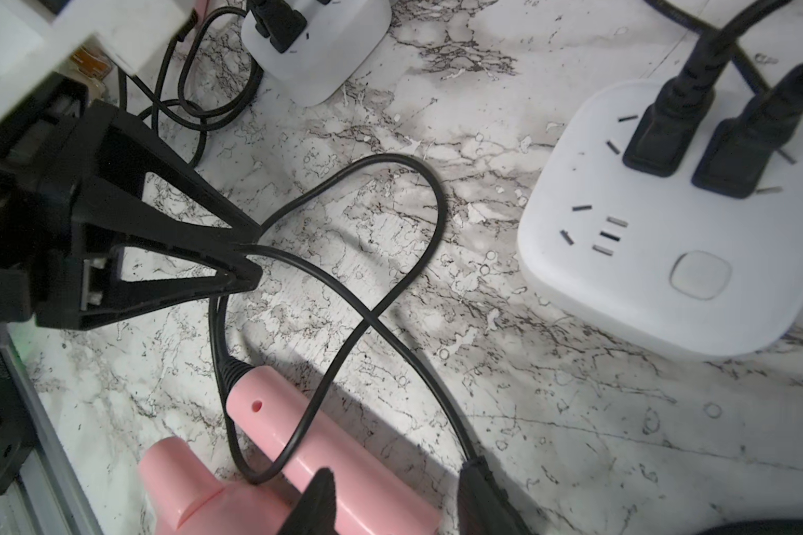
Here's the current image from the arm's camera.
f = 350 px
**Q: lateral offset of the black plug at (750, 135) from the end effector's fingertips. Round it. Tell me briefly.**
Estimate: 5 in to the right.

**In gripper terms, how much left/right and up/down until the tool tip points at the power strip at (688, 269)? Round it. Tell me briefly.**
About 4 in to the right and 1 in up.

**How much higher or lower than the tool line is the black plug at (750, 135), as seen by the wrist camera? Round it. Tell me briefly.**
Shift 3 in up to line up.

**How far past the fingertips, in the pointing direction, is the power strip at (688, 269)? Round it. Tell me briefly.**
The power strip at (688, 269) is 2 in ahead.

